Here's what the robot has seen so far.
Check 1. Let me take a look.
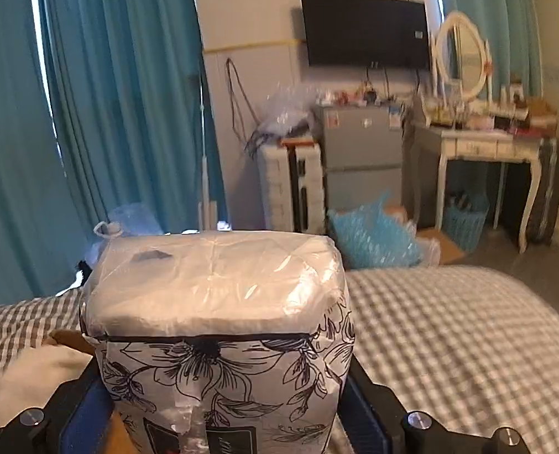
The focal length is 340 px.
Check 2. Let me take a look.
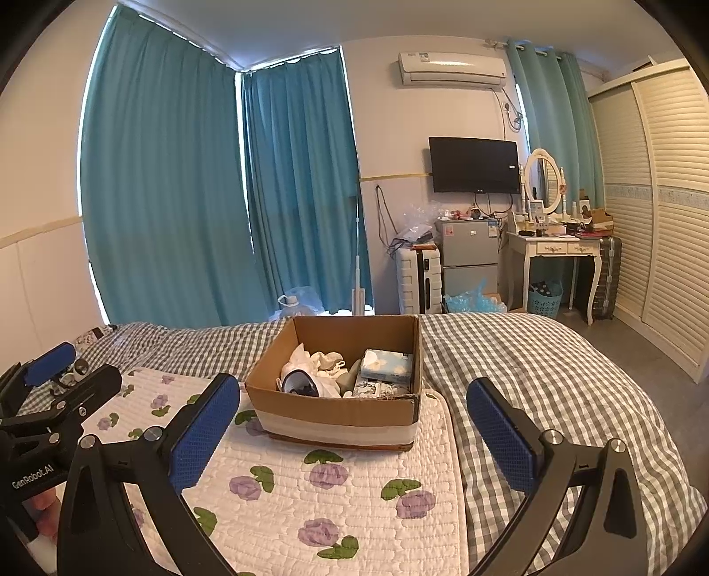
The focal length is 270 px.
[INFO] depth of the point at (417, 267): 171 cm
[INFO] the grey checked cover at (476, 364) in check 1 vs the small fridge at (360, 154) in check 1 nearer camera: The grey checked cover
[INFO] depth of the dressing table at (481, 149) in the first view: 150 cm
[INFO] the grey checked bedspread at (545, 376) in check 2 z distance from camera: 35 cm
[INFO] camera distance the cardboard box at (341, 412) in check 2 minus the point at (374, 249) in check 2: -185 cm
